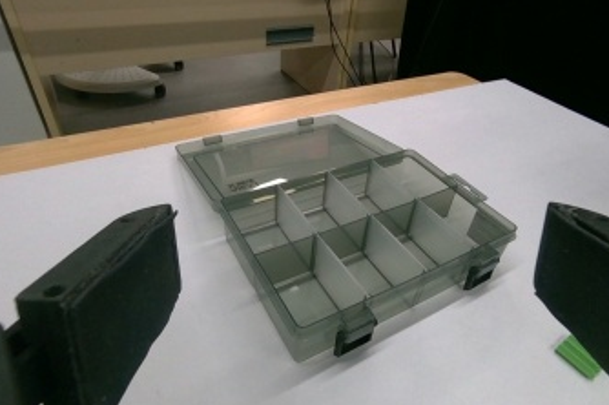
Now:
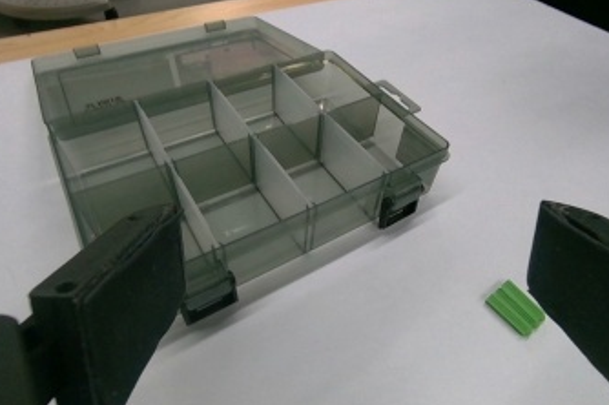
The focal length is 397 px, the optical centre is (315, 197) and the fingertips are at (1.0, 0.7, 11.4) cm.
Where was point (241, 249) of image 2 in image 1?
[381, 299]
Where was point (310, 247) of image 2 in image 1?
[415, 302]
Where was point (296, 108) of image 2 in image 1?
[389, 193]
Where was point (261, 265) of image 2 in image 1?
[386, 314]
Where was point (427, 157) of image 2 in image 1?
[501, 237]
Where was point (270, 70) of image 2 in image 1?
[368, 163]
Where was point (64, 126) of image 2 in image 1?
[230, 202]
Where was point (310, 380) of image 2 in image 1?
[433, 401]
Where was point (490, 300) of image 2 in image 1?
[559, 349]
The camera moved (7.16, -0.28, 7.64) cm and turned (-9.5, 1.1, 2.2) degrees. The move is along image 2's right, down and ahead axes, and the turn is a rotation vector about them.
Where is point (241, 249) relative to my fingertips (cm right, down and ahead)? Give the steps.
In image 1: (381, 299)
Lens distortion: small
Without the rotation = (381, 299) rotated by (9.5, -1.1, -2.2) degrees = (374, 229)
Shift in x = 374 - 241 = 133 px
Pixels from centre = 374 - 315 = 59 px
Depth = (focal length * move right - pixels from centre * move ahead) / shift = (397 * 7.16 - 59 * 7.64) / 133 = (2842.52 - 450.76) / 133 = 2391.76 / 133 = 18.0 cm
Right of the camera = (x - centre x) * depth / focal length = (241 - 315) * 18.0 / 397 = -3.4 cm
Down from the camera = (y - centre y) * depth / focal length = (249 - 197) * 18.0 / 397 = 2.4 cm
From the fingertips = (right, down, depth) - fingertips = (-3.4, 2.4, 18.0) - (1.0, 0.7, 11.4) = (-4.4, 1.7, 6.6) cm
Between the fingers? no
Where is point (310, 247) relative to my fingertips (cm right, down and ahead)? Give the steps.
In image 1: (415, 302)
Lens distortion: small
Without the rotation = (415, 302) rotated by (9.5, -1.1, -2.2) degrees = (407, 230)
Shift in x = 407 - 310 = 97 px
Pixels from centre = 407 - 315 = 92 px
Depth = (focal length * move right - pixels from centre * move ahead) / shift = (397 * 7.16 - 92 * 7.64) / 97 = (2842.52 - 702.88) / 97 = 2139.64 / 97 = 22.1 cm
Right of the camera = (x - centre x) * depth / focal length = (310 - 315) * 22.1 / 397 = -0.3 cm
Down from the camera = (y - centre y) * depth / focal length = (247 - 197) * 22.1 / 397 = 2.8 cm
From the fingertips = (right, down, depth) - fingertips = (-0.3, 2.8, 22.1) - (1.0, 0.7, 11.4) = (-1.3, 2.1, 10.7) cm
Between the fingers? no
